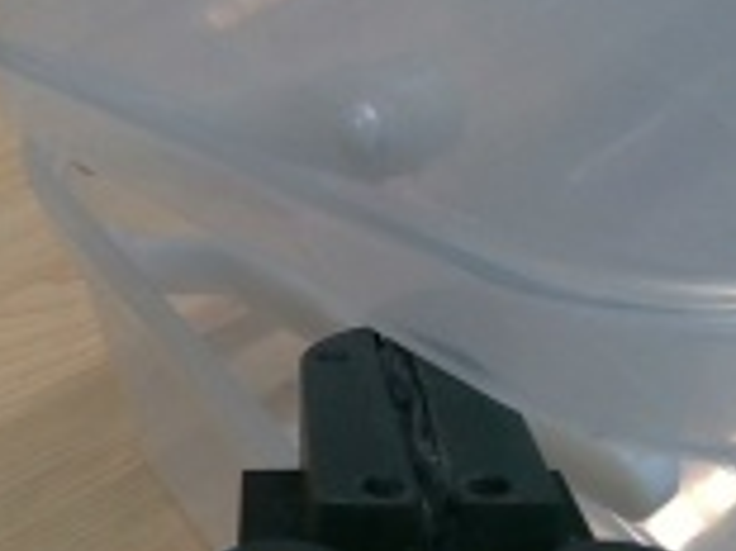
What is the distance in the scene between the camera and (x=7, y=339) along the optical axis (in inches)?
11.39

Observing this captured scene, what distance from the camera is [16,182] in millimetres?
331

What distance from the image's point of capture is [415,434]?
95 mm

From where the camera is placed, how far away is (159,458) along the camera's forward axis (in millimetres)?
258

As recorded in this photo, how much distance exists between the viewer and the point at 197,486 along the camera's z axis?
0.808ft

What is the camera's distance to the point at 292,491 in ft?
0.295

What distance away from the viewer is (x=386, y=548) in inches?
3.11

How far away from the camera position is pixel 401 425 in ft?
0.310
